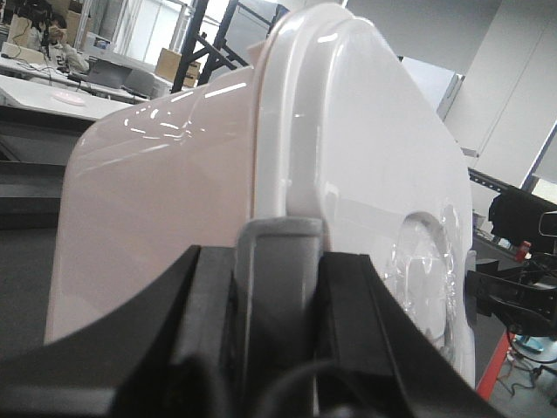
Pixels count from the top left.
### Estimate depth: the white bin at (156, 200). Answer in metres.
0.182 meters

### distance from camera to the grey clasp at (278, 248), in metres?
0.103 meters

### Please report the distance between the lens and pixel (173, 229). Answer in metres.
0.178 meters

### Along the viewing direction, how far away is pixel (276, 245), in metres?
0.103 meters

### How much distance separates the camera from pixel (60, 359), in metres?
0.065 meters

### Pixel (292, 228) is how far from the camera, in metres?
0.106 meters

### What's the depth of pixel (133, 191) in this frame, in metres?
0.192 meters

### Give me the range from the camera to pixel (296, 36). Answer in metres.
0.142 meters

